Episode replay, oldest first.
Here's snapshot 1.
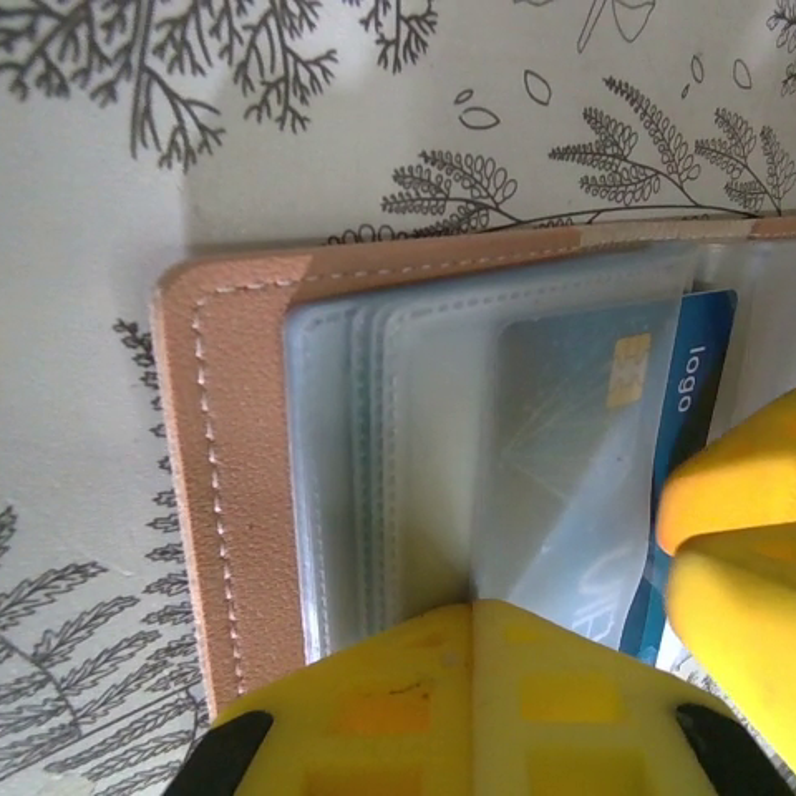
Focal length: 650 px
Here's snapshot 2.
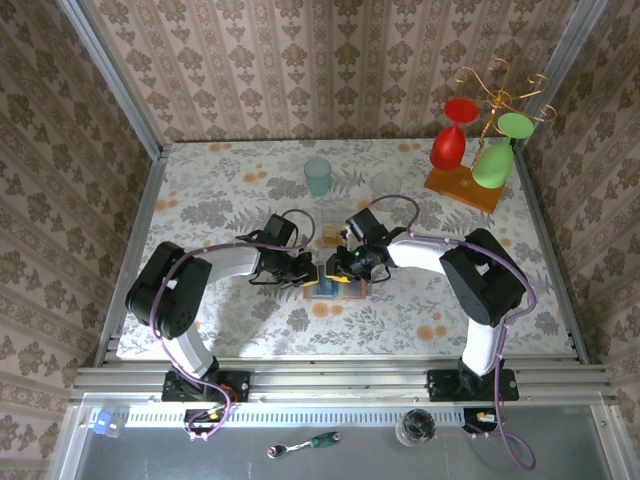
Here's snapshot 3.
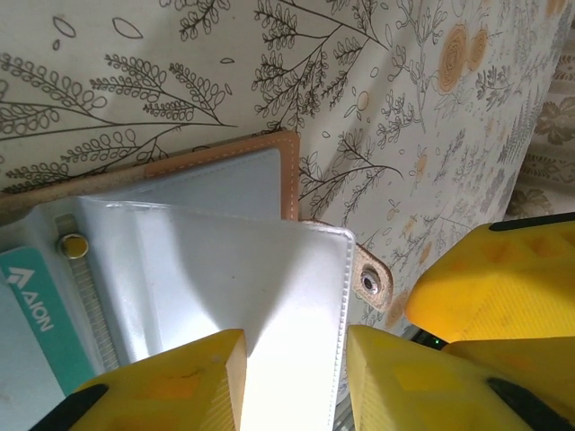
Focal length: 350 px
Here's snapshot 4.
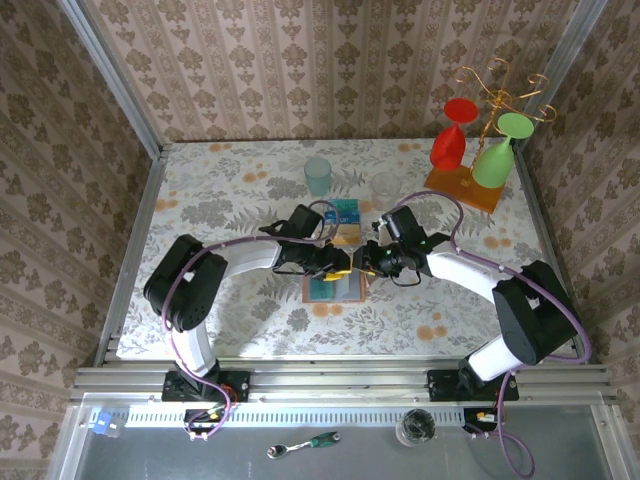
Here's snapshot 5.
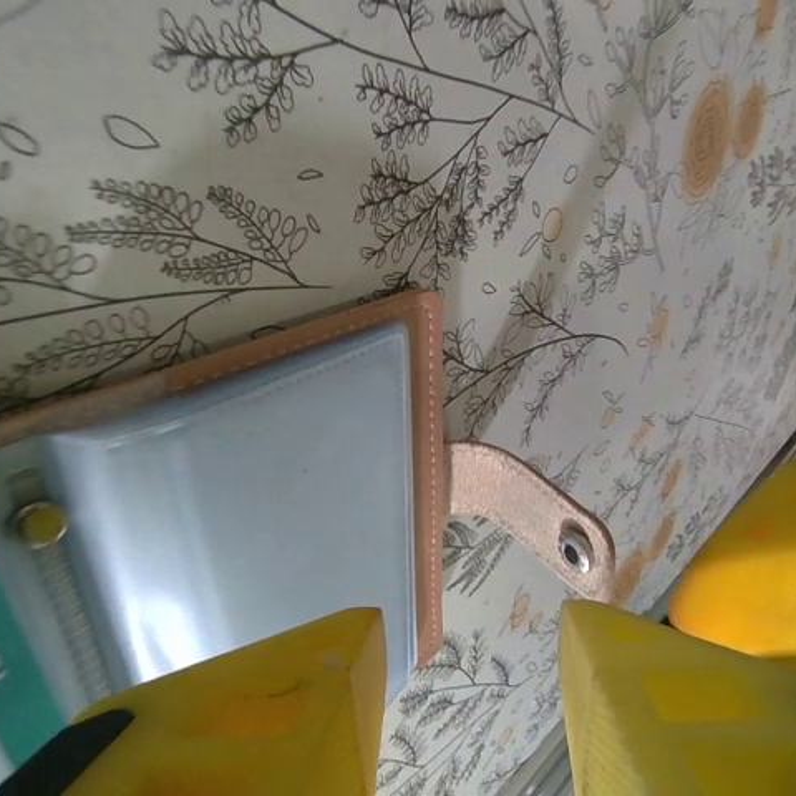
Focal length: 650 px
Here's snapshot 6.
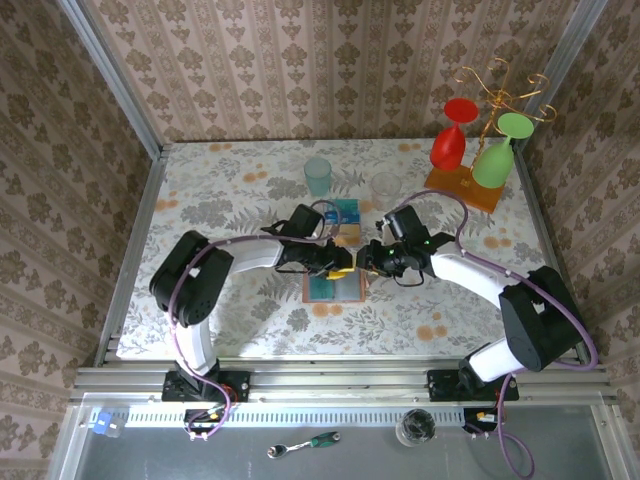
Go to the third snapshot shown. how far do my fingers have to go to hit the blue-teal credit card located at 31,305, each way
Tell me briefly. Move 5.9 cm left, 2.1 cm up and 0.9 cm back.
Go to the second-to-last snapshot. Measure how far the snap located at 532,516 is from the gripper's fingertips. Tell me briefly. The fingertips are 5.6 cm from the snap located at 532,516.
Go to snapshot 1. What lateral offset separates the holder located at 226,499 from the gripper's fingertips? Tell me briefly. 2.8 cm left, approximately.
